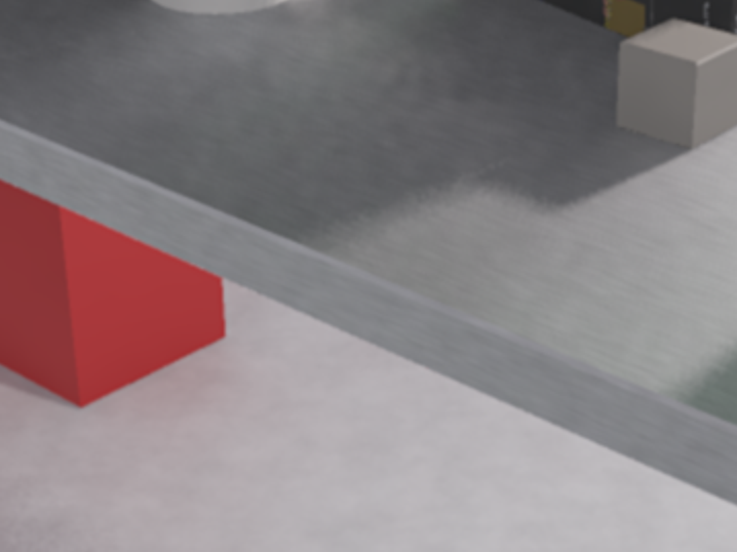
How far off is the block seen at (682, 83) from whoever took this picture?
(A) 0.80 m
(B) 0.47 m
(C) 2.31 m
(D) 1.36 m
(A) 0.80 m
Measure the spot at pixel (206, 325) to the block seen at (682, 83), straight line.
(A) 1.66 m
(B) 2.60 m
(A) 1.66 m
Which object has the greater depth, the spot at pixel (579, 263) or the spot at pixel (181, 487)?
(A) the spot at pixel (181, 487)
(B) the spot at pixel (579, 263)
(A) the spot at pixel (181, 487)
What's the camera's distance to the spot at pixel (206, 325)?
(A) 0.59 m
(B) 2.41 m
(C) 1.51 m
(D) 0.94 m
(B) 2.41 m
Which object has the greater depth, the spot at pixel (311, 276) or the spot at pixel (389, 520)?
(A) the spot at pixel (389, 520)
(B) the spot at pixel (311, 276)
(A) the spot at pixel (389, 520)
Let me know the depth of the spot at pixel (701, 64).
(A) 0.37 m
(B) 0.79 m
(B) 0.79 m
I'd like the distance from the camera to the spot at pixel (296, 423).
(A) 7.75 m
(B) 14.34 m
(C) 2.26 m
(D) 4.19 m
(C) 2.26 m
